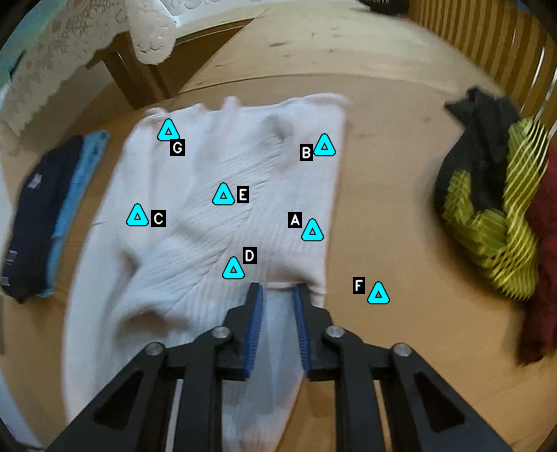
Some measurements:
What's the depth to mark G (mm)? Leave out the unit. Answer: 195
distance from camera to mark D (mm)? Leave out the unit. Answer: 126
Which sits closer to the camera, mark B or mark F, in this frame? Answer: mark F
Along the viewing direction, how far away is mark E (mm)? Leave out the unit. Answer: 150
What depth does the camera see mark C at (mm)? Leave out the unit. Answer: 151
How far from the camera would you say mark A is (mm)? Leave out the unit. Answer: 131
